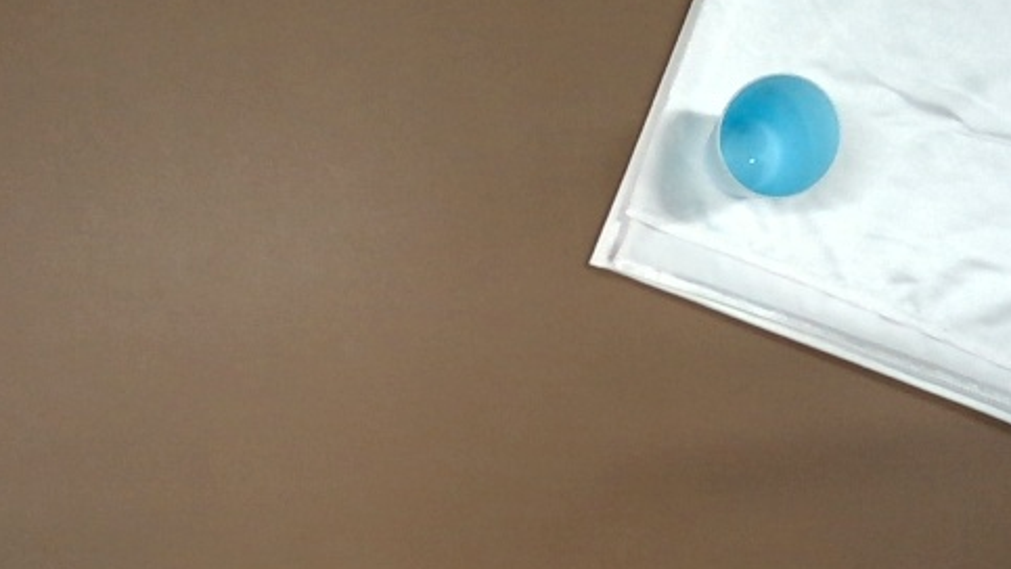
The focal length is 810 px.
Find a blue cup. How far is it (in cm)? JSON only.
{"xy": [779, 124], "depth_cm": 50.3}
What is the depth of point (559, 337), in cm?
60.3
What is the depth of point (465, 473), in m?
0.618
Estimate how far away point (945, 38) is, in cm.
56.4
